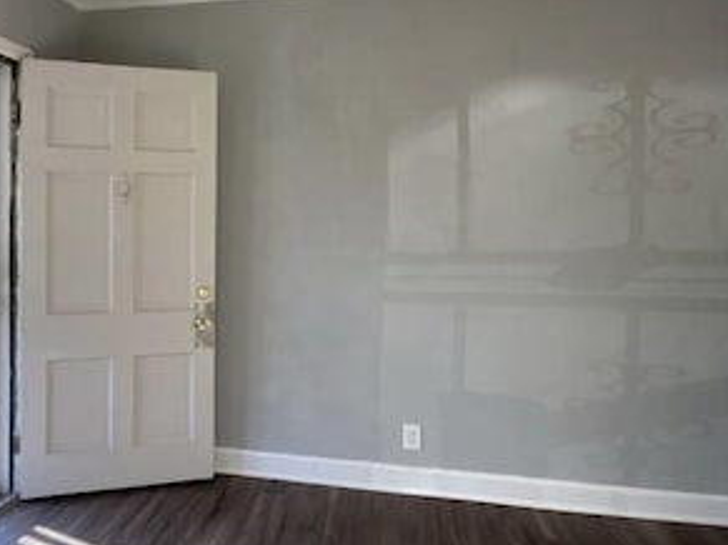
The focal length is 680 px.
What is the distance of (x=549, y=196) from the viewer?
126 inches

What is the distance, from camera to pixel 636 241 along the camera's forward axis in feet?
10.4

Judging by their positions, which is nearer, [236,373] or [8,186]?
[8,186]

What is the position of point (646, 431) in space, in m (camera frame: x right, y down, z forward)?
(1.20, 0.70, 3.19)

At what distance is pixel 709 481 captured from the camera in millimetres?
3161

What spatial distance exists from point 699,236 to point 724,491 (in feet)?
3.59

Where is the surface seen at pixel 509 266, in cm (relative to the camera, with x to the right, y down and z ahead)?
(63, -3, 323)

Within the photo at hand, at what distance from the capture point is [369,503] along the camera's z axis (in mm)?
3179

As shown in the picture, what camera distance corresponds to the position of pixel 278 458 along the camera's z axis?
3404 mm

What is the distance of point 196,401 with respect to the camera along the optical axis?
328cm

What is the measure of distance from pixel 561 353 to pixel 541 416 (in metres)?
0.30

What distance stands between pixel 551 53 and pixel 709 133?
73 cm

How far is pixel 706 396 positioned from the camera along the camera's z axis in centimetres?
315

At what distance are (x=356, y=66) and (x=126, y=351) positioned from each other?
5.74 feet

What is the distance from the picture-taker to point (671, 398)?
317cm

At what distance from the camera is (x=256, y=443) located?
3.42m

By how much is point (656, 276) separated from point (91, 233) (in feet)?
8.25

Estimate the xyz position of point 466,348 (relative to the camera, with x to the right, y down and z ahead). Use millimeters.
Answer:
(452, 358, 3272)

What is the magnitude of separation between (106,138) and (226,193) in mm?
649
